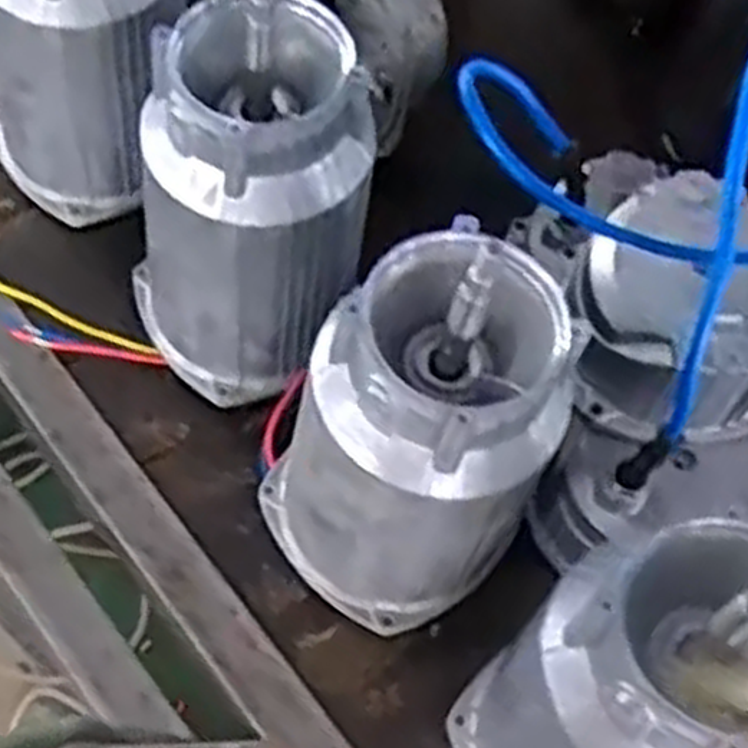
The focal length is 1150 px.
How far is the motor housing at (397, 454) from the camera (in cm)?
56.0
